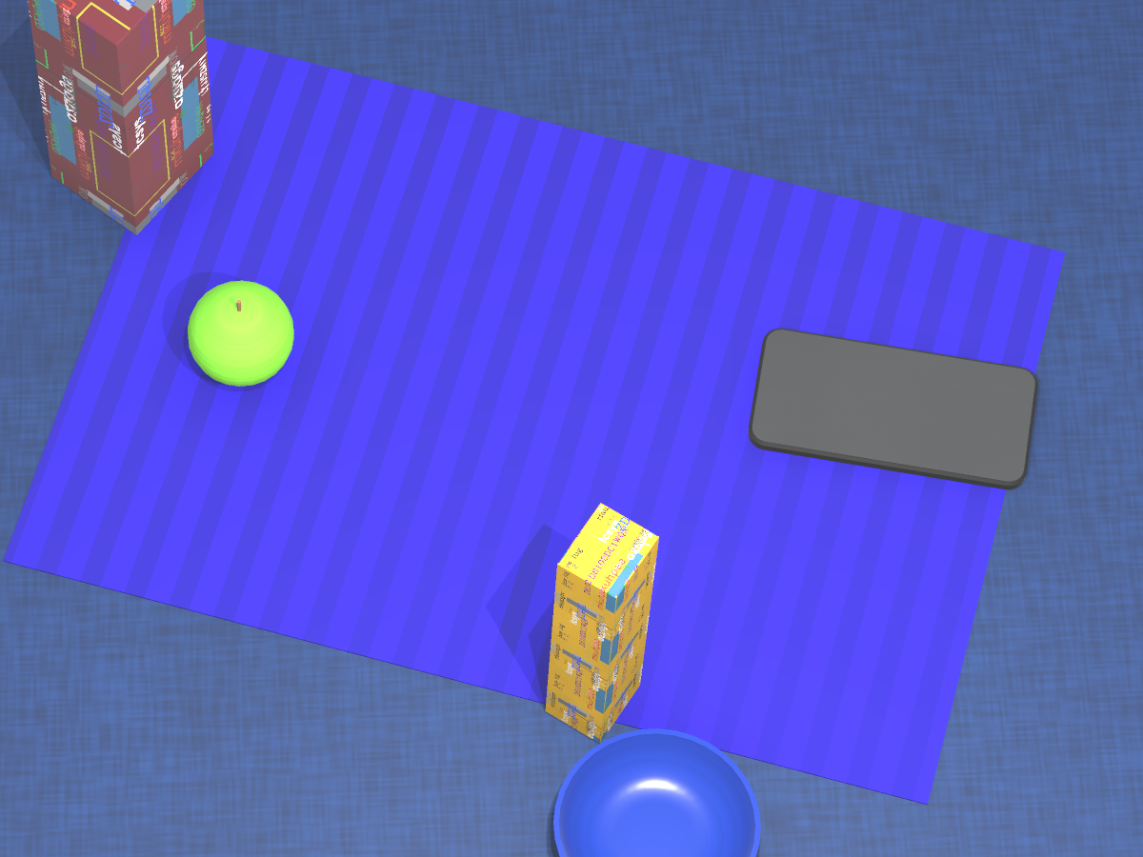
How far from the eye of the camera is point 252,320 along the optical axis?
7.928 ft

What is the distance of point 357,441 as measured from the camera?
244.5 centimetres

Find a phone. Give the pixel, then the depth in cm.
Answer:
(893, 408), 245.9 cm

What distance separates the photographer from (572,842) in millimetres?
2325

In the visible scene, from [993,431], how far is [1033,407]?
0.096ft

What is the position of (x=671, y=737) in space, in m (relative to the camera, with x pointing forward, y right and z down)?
(2.344, 0.054, 0.169)

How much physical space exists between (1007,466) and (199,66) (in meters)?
0.51

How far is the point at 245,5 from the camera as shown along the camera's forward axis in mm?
2578

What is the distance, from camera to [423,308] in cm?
248.7

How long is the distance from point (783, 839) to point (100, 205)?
21.68 inches

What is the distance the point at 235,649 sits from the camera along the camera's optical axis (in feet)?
7.82

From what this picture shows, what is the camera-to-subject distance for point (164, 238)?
250.1cm

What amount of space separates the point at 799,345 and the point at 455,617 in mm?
261

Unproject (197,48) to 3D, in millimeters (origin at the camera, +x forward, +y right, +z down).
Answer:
(2414, -210, -214)

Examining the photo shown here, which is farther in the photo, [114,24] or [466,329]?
[466,329]

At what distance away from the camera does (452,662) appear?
7.824ft
